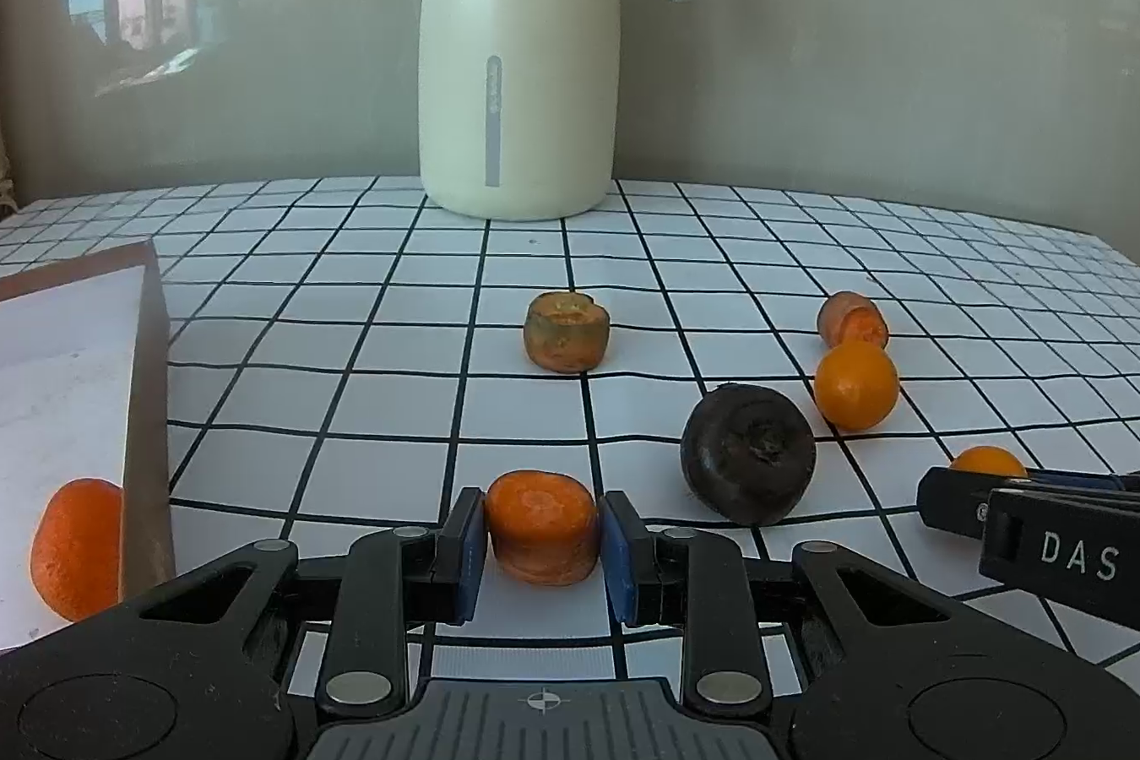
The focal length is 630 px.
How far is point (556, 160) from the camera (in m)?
0.374
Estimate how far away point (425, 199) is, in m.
0.426
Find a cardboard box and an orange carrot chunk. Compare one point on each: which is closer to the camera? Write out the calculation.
Cardboard box: pixel (30, 382), depth ≈ 21.4 cm
Orange carrot chunk: pixel (542, 515), depth ≈ 13.4 cm
Depths: 13.4 < 21.4
Answer: orange carrot chunk
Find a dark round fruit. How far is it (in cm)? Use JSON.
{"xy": [748, 450], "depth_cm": 17.4}
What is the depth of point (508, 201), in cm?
37.9
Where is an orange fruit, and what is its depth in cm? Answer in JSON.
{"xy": [856, 385], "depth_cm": 20.7}
